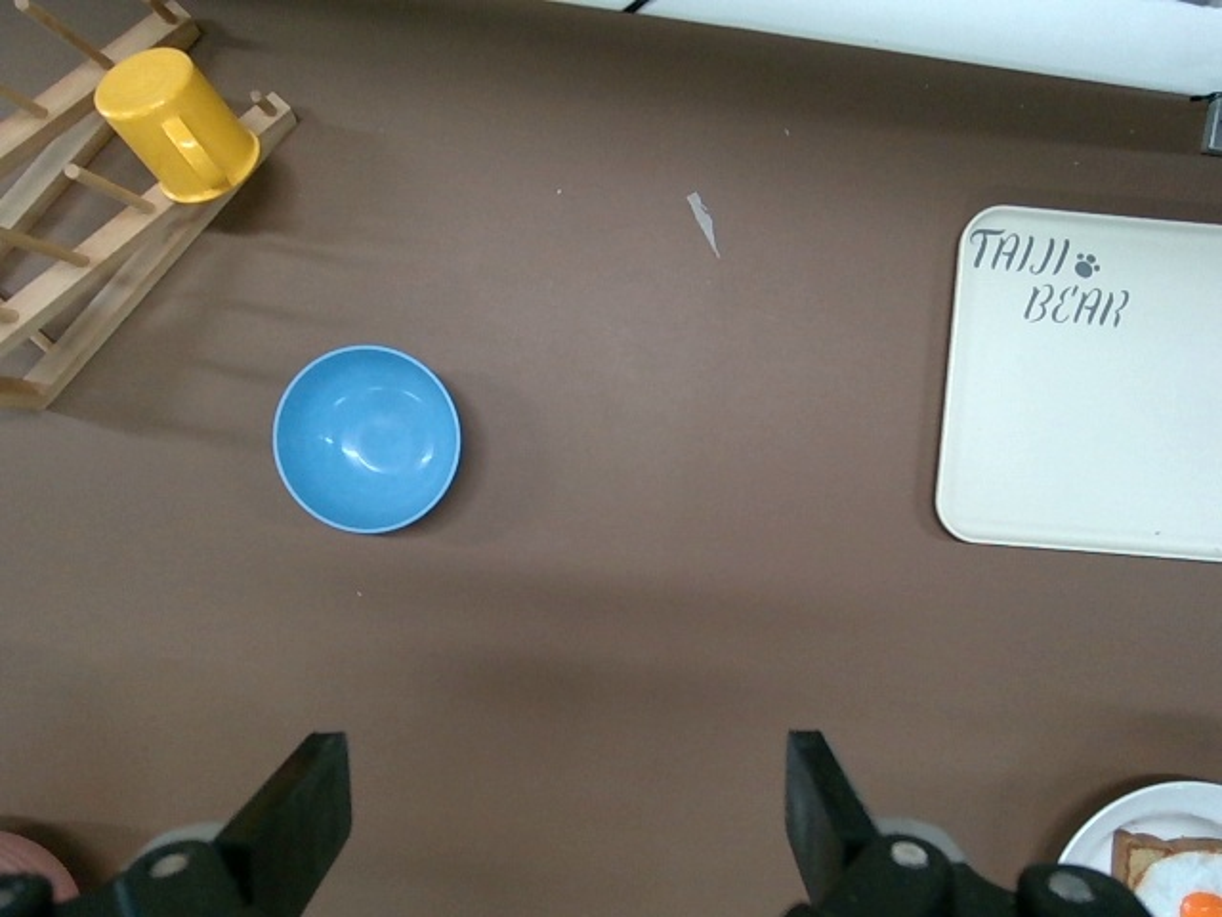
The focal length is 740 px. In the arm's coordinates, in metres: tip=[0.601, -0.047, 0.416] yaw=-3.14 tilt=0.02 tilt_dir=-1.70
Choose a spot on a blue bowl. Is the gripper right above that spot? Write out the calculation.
Blue bowl: pixel (367, 438)
Spot straight below the gripper: (603, 510)
Offset right in the picture ≈ -0.180 m
Offset up in the picture ≈ 0.060 m
Picture right, in the arm's axes = (cos(yaw), sin(yaw)) = (cos(-3.14), sin(-3.14)) = (-1.000, -0.002)
Picture up, in the arm's axes = (-sin(yaw), cos(yaw)) = (0.002, -1.000)
Move = offset right · picture right + offset up · picture up = -0.180 · (-1.000, -0.002) + 0.060 · (0.002, -1.000) = (0.180, -0.060) m
Target = tip + move = (0.601, -0.047) + (0.180, -0.060) = (0.781, -0.107) m
Length of the move = √(0.180² + (-0.060)²) = 0.190 m
Lined up (within 0.02 m)? 0.190 ≥ 0.02, so no
